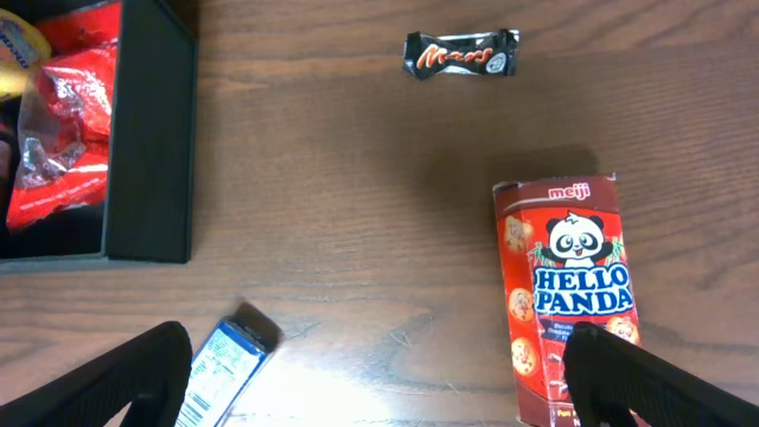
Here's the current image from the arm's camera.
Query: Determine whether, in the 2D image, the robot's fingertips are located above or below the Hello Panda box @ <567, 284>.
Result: below
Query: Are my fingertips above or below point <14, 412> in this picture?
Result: above
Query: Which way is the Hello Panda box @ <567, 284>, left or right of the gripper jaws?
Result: right
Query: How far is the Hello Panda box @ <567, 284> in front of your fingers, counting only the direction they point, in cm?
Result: 11.3cm
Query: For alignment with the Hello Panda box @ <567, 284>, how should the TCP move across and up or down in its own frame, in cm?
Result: 11.0cm to the right; 5.9cm down
